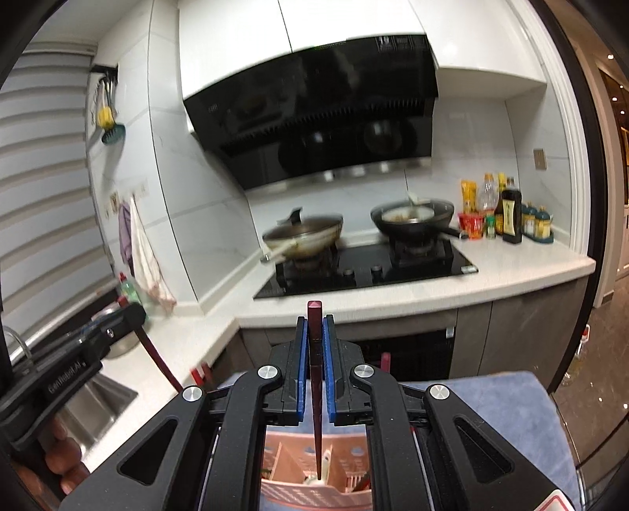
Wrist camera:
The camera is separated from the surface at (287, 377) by 7.7 centimeters.
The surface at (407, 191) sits 106.0 centimeters from the camera.
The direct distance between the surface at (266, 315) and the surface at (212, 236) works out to 41.9 centimeters.
